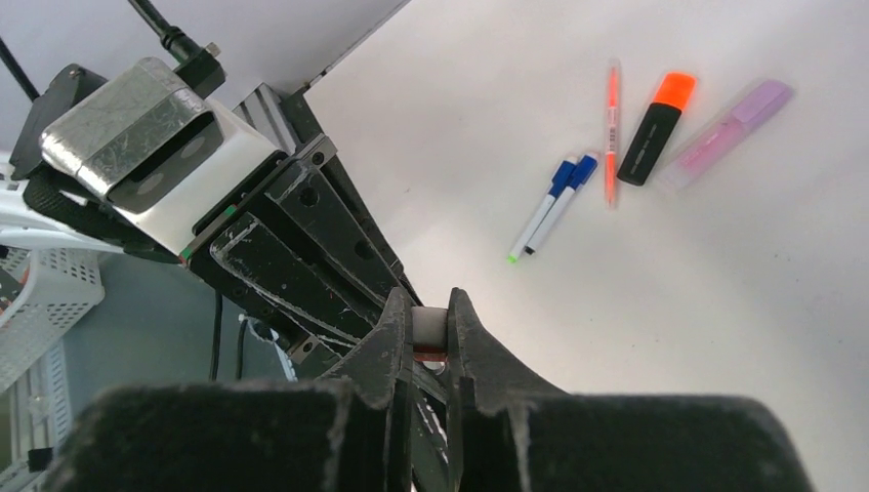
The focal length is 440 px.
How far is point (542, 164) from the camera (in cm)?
42.6
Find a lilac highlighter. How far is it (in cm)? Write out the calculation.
Location: (730, 131)
Opposite edges: (668, 182), (784, 83)
Apparent size = sqrt((784 - 668)^2 + (182 - 83)^2) = 153 px
Real size: about 11.5 cm
Distance = focal length * real size / apparent size = 440 * 11.5 / 153 = 33.1 cm
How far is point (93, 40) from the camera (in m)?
0.482
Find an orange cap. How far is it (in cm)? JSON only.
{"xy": [675, 90], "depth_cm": 38.0}
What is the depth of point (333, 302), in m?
0.182
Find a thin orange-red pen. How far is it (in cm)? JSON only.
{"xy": [613, 133], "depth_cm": 40.1}
